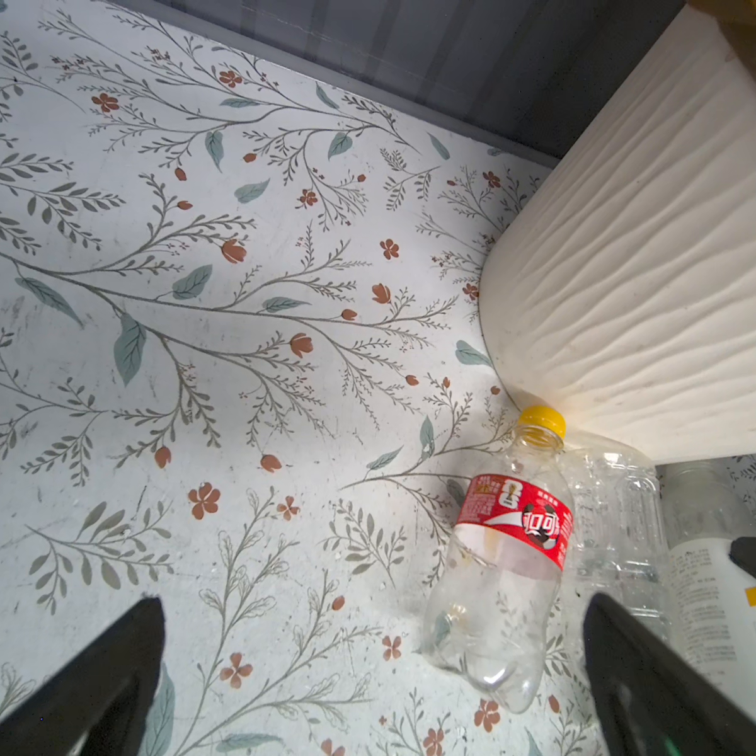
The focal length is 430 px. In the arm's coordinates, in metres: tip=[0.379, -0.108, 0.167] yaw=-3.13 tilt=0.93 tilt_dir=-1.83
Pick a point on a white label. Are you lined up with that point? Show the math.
White label: at (743, 631)
Where the gripper would land if it went straight down: (272, 597)
Gap right in the picture ~ 0.249 m
Gap up in the picture ~ -0.019 m
Picture right, in the arm's axes = (cos(yaw), sin(yaw)) = (cos(-3.13), sin(-3.13)) = (-1.000, -0.012)
Picture up, in the arm's axes = (-sin(yaw), cos(yaw)) = (0.012, -1.000)
Move = gap right * picture right + gap up * picture up = 0.249 * (-1.000, -0.012) + (-0.019) * (0.012, -1.000) = (-0.249, 0.016) m
New position = tip + move = (0.379, -0.108) + (-0.249, 0.016) = (0.130, -0.092) m
Distance to move = sqrt((-0.249)**2 + 0.016**2) = 0.250 m
Lined up (within 0.02 m)? 0.250 >= 0.02, so no
